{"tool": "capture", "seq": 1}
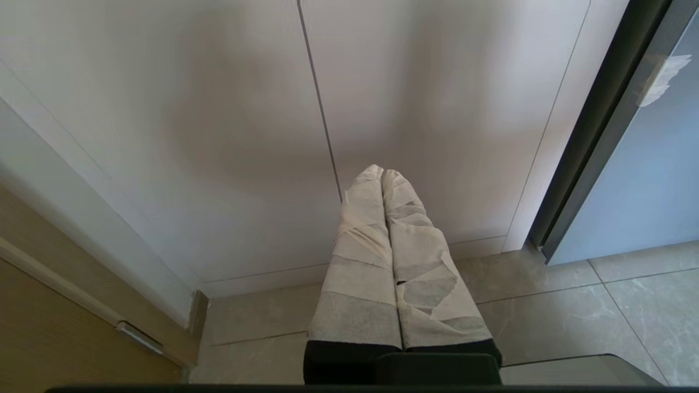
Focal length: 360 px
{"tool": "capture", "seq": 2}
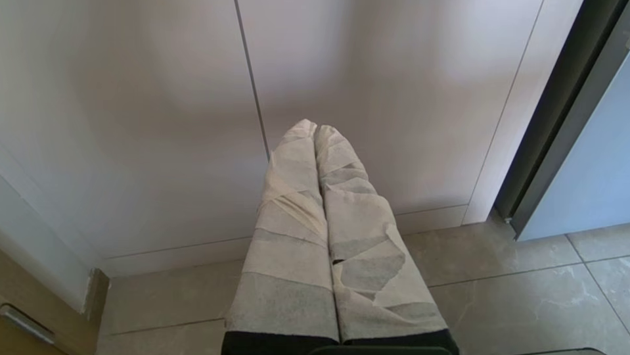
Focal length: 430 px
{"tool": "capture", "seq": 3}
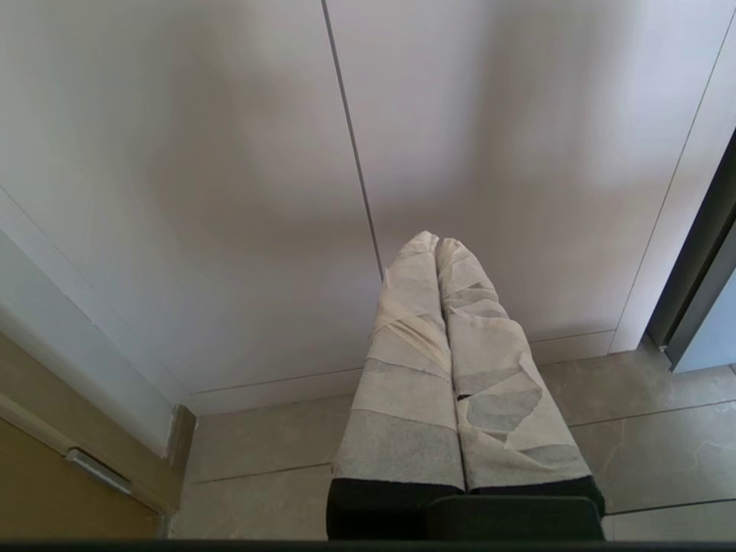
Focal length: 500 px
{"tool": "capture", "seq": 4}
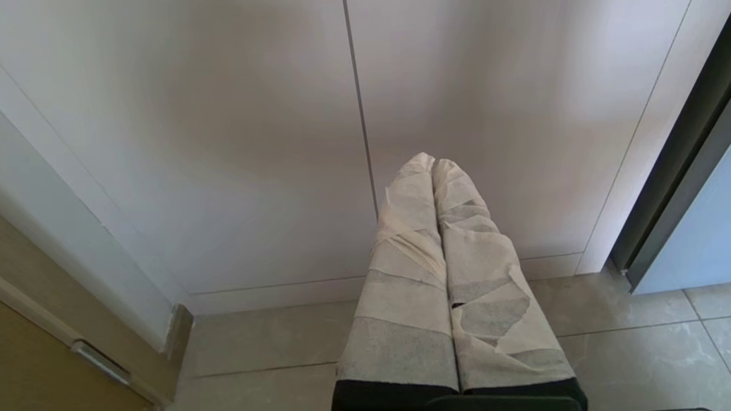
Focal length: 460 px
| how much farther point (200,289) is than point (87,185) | 0.265 metres |
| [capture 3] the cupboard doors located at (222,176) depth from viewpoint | 0.654 metres |
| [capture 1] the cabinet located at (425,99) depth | 0.662 metres |
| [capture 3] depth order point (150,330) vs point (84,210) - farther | point (150,330) |
